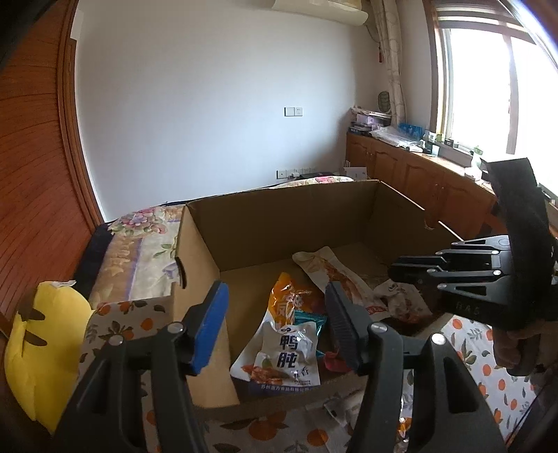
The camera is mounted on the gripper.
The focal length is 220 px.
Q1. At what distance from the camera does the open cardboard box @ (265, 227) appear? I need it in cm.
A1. 30.3

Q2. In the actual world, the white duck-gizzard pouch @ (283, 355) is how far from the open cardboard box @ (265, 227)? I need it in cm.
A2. 17.7

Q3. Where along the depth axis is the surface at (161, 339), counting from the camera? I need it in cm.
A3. 6.4

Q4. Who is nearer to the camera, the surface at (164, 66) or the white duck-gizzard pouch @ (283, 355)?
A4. white duck-gizzard pouch @ (283, 355)

